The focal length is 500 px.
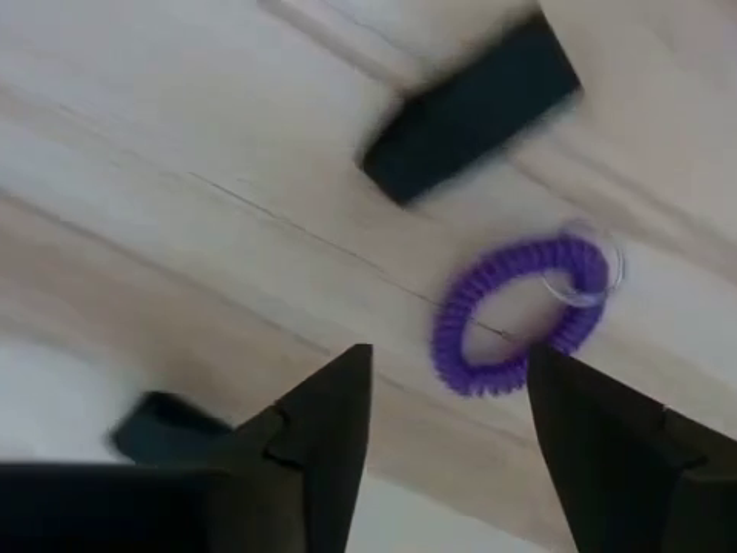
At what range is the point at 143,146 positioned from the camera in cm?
13.8

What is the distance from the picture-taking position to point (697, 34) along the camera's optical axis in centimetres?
12.5

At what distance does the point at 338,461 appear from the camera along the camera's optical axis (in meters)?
0.076

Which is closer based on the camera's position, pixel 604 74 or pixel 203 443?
pixel 604 74

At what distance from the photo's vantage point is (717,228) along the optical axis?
0.141 metres

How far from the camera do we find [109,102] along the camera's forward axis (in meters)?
0.135

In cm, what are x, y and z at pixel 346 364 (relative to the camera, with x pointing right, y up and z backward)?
(-0.4, -1.6, -9.3)

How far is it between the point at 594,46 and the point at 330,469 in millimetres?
123

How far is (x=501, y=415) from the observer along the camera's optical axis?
16.1cm

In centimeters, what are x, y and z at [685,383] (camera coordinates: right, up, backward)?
(10.5, -3.5, -15.6)

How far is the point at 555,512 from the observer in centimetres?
17.3

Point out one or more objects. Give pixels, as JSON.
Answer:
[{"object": "purple ring", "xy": [518, 314]}]

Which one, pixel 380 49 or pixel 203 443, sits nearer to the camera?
pixel 380 49

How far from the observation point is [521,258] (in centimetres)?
14.1

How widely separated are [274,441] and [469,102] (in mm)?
83

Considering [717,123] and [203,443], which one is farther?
[203,443]

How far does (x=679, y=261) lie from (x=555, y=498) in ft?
0.301

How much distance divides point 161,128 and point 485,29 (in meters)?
0.089
